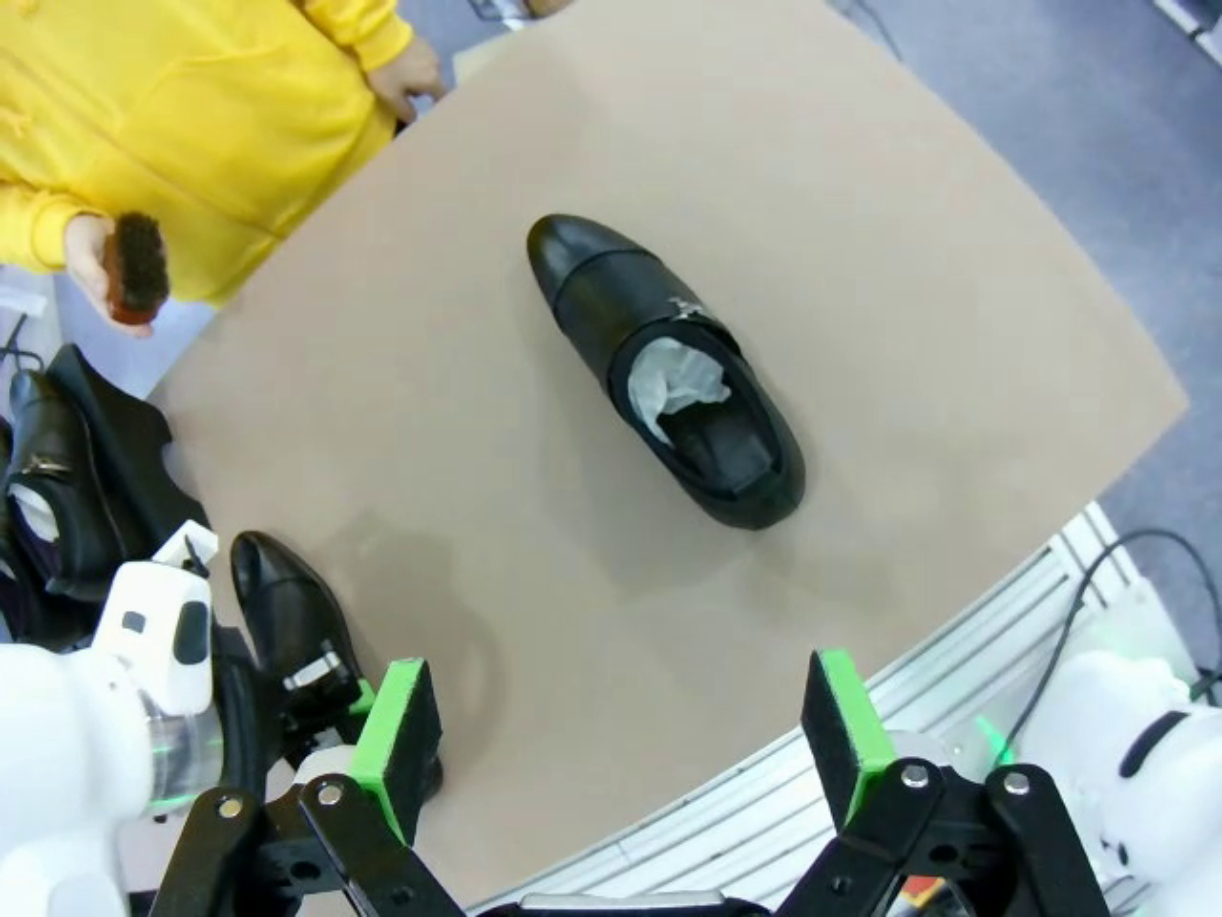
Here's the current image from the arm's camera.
**Question:** Not the length, the width: how wide is the black shoe at (617, 300)?
**Answer:** ~79 mm

**Question:** I'd like the distance from the camera to the small brown brush at (134, 258).
**Answer:** ~502 mm

**Question:** i need the depth for the black shoe at (617, 300)
**Answer:** ~427 mm

